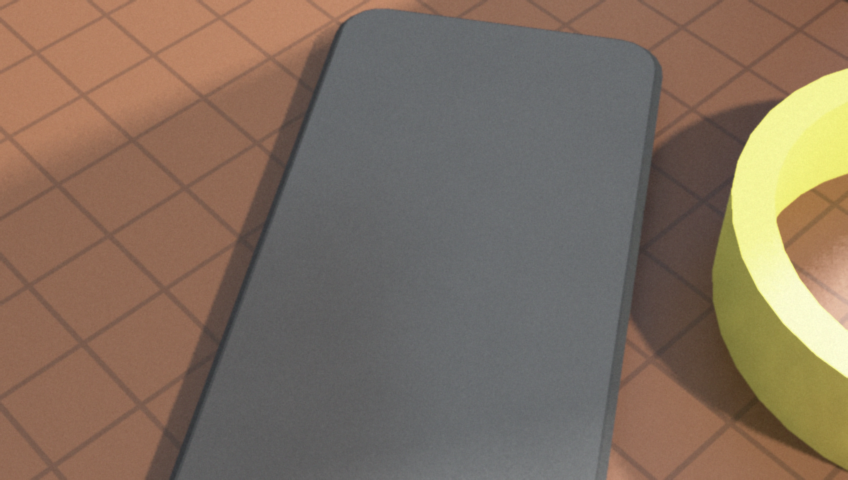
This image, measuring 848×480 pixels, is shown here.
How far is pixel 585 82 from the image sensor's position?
0.301 meters

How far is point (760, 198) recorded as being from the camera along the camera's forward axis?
0.258 metres

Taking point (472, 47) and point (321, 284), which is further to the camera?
point (472, 47)

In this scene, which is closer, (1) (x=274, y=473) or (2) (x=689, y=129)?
(1) (x=274, y=473)

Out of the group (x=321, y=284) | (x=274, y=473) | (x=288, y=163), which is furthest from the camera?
(x=288, y=163)

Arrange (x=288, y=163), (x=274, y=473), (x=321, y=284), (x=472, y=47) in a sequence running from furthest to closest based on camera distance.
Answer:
1. (x=472, y=47)
2. (x=288, y=163)
3. (x=321, y=284)
4. (x=274, y=473)

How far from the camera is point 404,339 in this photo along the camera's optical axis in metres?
0.257

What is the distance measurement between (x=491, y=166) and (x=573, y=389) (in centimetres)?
5.7

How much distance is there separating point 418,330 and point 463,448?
0.027m

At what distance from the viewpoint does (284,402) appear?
9.77 inches

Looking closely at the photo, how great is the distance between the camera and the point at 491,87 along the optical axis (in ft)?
0.985

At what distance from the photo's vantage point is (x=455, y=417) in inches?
9.68

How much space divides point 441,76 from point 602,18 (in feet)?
0.160

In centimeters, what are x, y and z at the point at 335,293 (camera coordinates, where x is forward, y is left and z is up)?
(26.4, 1.7, -1.0)

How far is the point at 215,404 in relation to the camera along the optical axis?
0.813 ft

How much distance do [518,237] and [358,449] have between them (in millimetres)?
57

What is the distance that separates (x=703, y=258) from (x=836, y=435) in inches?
1.98

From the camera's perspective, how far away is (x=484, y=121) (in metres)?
0.294

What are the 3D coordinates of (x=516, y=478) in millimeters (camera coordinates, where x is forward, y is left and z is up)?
(238, -16, -41)

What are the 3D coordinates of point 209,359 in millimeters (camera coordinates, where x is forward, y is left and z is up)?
(264, 41, -23)

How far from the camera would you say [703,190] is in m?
0.292

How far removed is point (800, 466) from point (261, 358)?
0.100m
